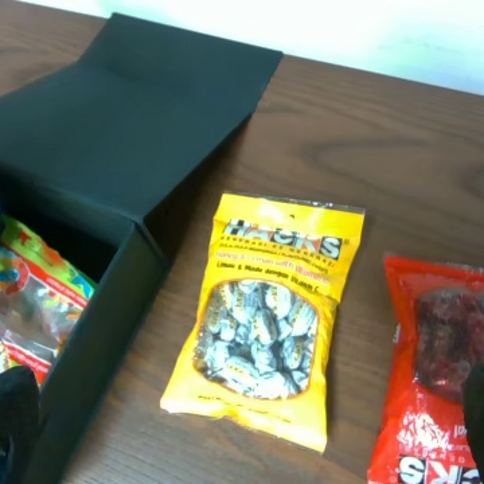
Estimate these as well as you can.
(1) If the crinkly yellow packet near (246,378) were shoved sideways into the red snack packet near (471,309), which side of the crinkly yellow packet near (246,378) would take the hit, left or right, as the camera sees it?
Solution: right
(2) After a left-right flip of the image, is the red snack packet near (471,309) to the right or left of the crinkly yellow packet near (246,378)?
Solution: left
